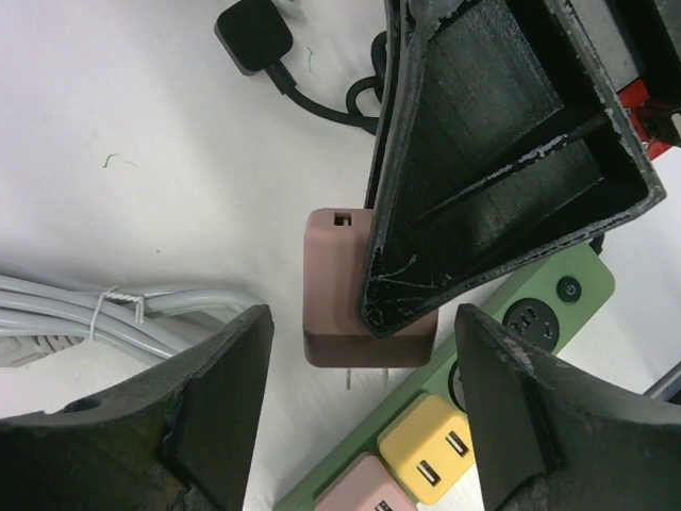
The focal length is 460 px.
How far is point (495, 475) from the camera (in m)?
0.101
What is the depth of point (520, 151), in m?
0.108
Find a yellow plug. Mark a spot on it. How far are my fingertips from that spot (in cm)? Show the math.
Where the fingertips would meet: at (362, 314), depth ≈ 14.9 cm
Yellow plug: at (426, 441), depth ≈ 20.4 cm
Ahead = object depth - fingertip depth = 20.4 - 14.9 = 5.5 cm
Right of the fingertips ≈ 2.7 cm
Down from the fingertips ≈ 6.3 cm
Straight-line distance = √(ahead² + right² + down²) = √(5.5² + 2.7² + 6.3²) = 8.8 cm
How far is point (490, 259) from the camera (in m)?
0.122
